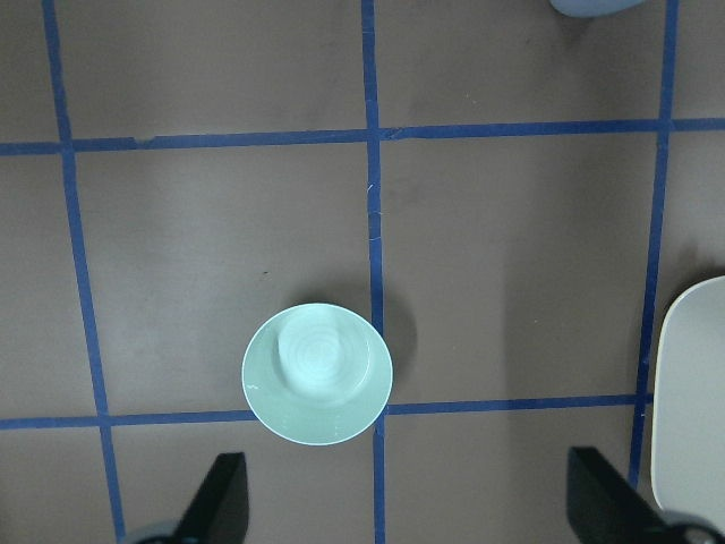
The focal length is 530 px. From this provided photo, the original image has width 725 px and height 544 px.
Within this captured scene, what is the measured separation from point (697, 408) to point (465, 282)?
9.53 inches

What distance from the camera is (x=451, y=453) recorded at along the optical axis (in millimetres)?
480

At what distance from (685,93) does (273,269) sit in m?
0.363

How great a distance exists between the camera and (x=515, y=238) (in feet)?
1.447

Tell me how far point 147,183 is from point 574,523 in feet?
1.288

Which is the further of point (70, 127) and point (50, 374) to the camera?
point (50, 374)

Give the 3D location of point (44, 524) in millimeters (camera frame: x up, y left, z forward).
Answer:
(-234, 298, 486)

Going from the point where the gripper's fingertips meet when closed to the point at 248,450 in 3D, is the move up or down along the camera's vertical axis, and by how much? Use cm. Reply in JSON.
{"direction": "down", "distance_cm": 10.3}

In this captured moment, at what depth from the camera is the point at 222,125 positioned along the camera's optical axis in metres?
0.418

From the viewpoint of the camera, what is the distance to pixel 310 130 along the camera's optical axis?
420 mm

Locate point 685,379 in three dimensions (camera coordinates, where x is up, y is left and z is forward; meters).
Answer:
(-0.095, -0.283, 0.464)

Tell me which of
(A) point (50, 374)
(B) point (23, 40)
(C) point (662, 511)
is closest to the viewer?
(B) point (23, 40)

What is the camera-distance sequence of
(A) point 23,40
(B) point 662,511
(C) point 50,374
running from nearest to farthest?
(A) point 23,40 → (C) point 50,374 → (B) point 662,511

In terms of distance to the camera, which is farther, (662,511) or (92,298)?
(662,511)

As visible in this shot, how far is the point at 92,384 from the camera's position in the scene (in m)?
0.459

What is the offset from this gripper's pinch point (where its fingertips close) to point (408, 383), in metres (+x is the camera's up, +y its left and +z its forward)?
(-0.041, -0.027, 0.305)

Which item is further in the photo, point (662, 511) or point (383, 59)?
point (662, 511)

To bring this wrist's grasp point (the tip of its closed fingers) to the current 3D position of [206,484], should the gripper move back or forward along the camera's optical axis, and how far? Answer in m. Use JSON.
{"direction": "back", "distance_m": 0.033}

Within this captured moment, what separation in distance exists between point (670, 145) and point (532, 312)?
0.572ft

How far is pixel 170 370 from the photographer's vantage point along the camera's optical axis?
0.458 m

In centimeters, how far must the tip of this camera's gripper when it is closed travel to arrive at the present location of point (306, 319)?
29.5

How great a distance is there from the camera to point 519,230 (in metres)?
0.440

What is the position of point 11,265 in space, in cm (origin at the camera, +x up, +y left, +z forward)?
(0.5, 29.4, 43.6)

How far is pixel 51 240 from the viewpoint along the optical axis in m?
0.433

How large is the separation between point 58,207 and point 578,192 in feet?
1.396

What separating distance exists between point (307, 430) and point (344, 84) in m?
0.281

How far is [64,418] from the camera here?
465mm
